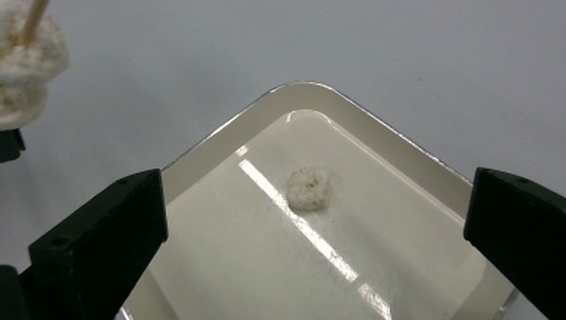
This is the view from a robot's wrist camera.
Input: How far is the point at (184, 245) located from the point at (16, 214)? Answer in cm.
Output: 11.1 cm
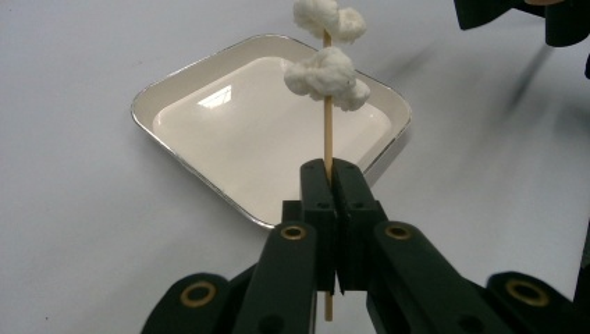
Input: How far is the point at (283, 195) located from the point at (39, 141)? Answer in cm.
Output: 15.9 cm
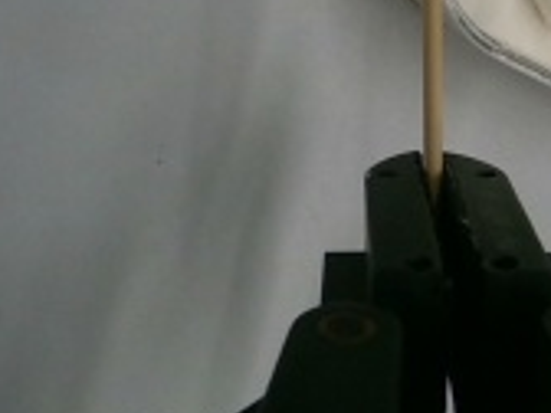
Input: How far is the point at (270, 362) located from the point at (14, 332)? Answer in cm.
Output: 4.5 cm
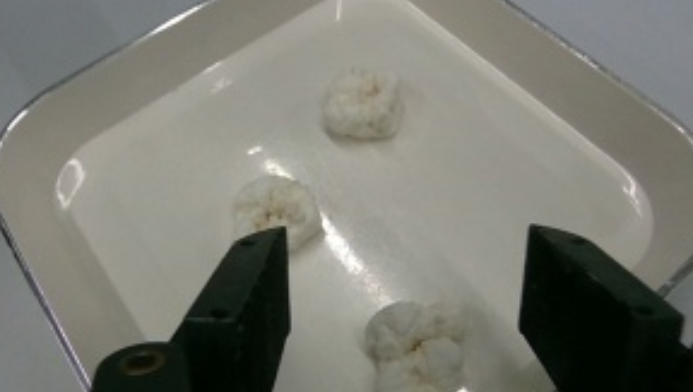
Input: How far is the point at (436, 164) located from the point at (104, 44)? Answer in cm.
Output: 12.8 cm
